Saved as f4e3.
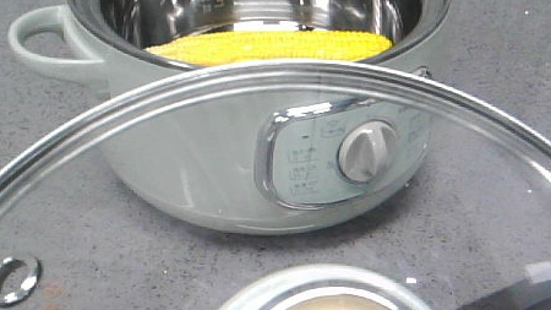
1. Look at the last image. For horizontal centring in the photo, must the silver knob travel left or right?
left
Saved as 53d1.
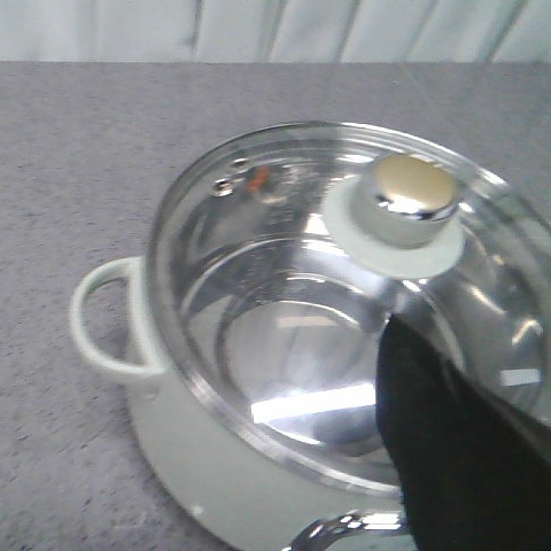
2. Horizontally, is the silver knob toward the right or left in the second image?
right
